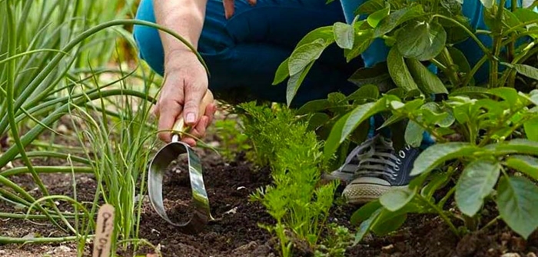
The breadth of the metal hand trowel near (x=194, y=177) is about 0.08 m.
The physical width of the gray sneaker near (x=374, y=169) comes out to 0.09 m.
Out of the gray sneaker near (x=374, y=169) and the green leaf near (x=441, y=156), closest to the camera is the green leaf.
